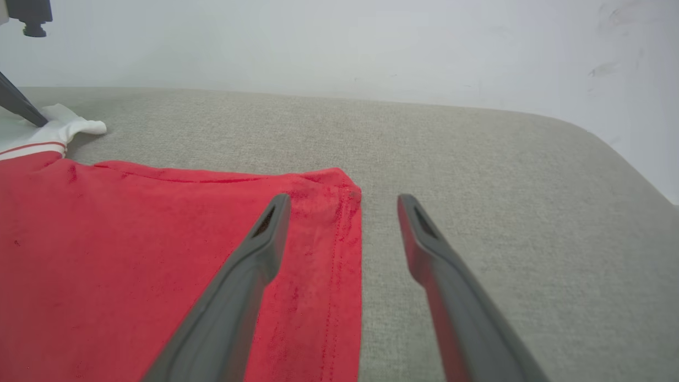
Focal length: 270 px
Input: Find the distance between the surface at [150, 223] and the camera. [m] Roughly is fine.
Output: About 0.18 m.
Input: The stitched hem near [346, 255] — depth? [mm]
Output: About 174 mm.
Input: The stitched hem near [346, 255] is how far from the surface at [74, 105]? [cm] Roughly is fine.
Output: About 41 cm.
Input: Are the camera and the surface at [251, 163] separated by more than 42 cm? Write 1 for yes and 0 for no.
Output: 0
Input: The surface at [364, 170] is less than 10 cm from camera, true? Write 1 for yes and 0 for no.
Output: 0
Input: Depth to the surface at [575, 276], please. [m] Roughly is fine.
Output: About 0.17 m.
